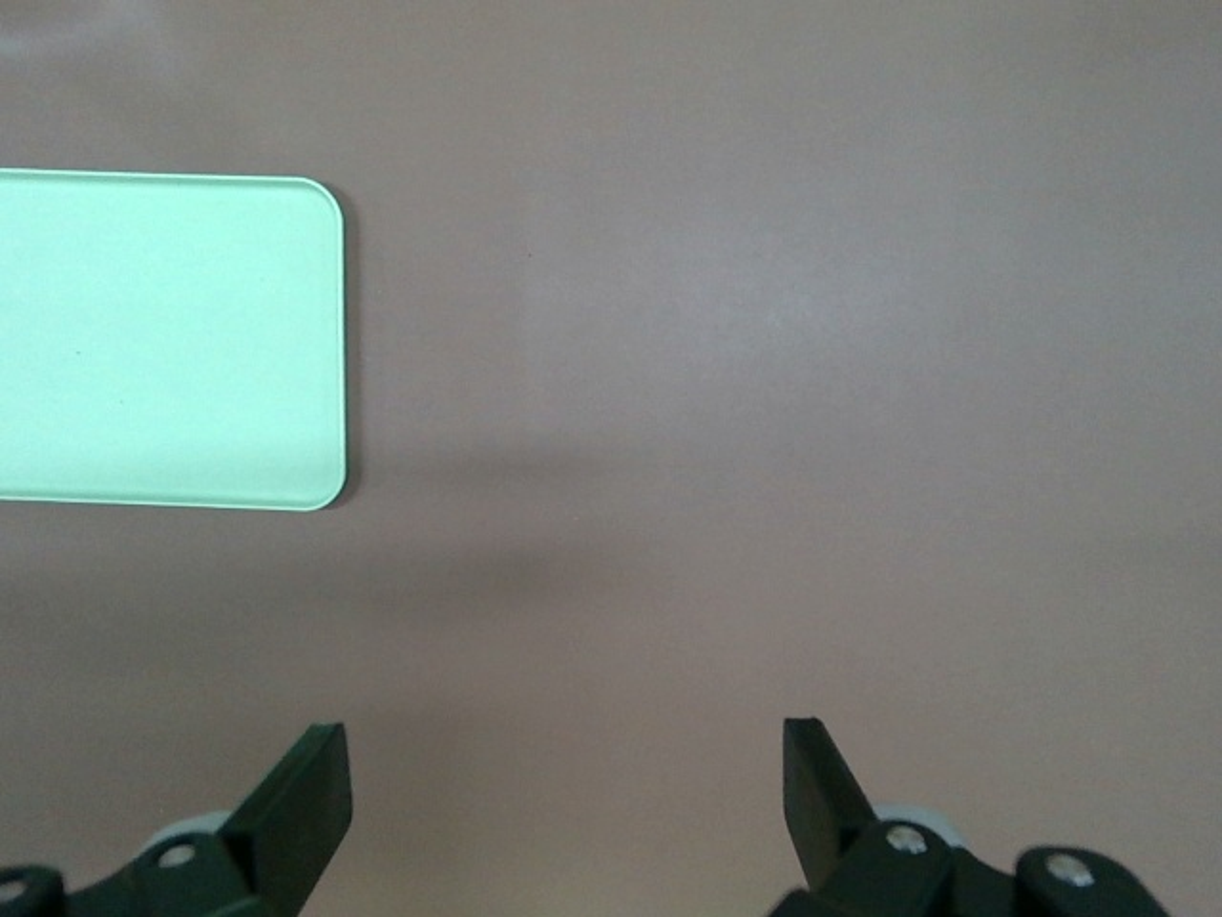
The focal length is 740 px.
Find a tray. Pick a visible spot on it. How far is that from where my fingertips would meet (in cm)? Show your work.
Where the fingertips would meet: pixel (567, 730), depth ≈ 16.4 cm
Tray: pixel (172, 304), depth ≈ 59.6 cm
Forward = object depth - fingertip depth = 59.6 - 16.4 = 43.2 cm
Right of the fingertips ≈ -35.0 cm
Down from the fingertips ≈ -18.7 cm
Distance = √(forward² + right² + down²) = √(43.2² + (-35.0)² + (-18.7)²) = 58.7 cm
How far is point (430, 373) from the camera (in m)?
0.60
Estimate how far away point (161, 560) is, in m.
0.63
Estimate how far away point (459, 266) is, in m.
0.59
